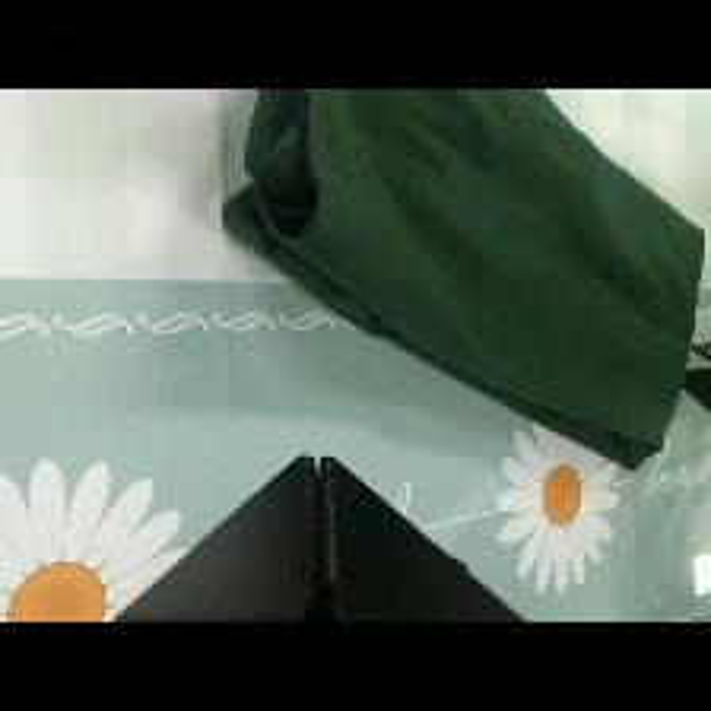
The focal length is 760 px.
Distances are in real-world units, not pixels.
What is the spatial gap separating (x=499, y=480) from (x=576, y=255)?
14.1 centimetres

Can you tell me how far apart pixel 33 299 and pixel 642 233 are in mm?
362

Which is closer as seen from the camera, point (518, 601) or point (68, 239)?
point (68, 239)

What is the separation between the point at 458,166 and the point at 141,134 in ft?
0.563

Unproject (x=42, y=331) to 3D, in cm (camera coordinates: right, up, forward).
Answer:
(-11.4, 1.4, 30.0)

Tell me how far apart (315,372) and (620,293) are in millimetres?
217

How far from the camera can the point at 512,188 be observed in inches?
16.82

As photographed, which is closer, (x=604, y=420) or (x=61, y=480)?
(x=61, y=480)

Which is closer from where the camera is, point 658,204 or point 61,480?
point 61,480

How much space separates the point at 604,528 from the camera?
1.663 ft

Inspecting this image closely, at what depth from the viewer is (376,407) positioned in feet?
1.300

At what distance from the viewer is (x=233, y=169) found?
0.347m

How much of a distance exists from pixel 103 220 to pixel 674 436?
0.436m

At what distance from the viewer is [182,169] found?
333 millimetres

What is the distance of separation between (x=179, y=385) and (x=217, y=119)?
12.1 cm

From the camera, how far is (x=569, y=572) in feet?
1.592

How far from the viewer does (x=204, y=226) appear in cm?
34.0

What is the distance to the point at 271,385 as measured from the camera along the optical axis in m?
0.360

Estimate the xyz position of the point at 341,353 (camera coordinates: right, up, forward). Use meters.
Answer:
(0.005, 0.007, 0.384)

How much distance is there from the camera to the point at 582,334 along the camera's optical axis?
46.0 cm

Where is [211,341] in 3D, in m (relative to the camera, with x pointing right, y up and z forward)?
(-0.054, 0.012, 0.342)
